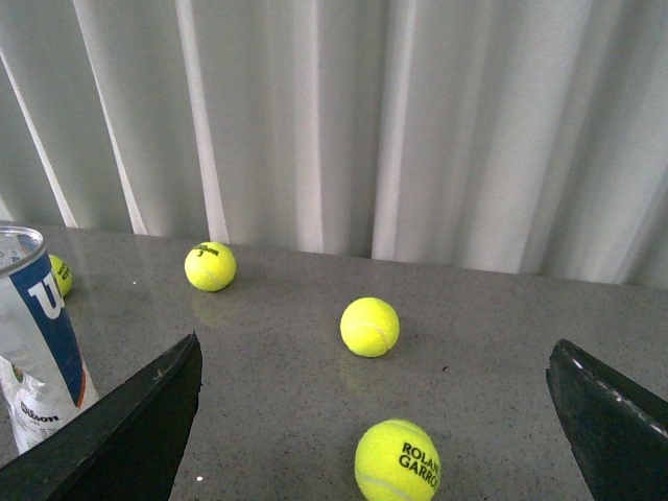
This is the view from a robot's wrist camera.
Q1. Not the pixel distance, the real one: how far is the point at [169, 154] from the point at [450, 205]? (in cm) Format: JSON
A1. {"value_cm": 45.6}

Q2. The point at [380, 231] is how far from the camera? (in cm) Format: JSON
A2. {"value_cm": 66.1}

Q3. Range to the point at [320, 200]? (in cm) Format: JSON
A3. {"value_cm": 63.3}

Q4. How far into the scene is the point at [169, 154], counting from the camera? (in cm) Format: JSON
A4. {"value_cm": 67.3}

Q5. What's the z-distance of the point at [589, 293] from the camera? (in cm) Format: JSON
A5. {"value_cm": 61.3}

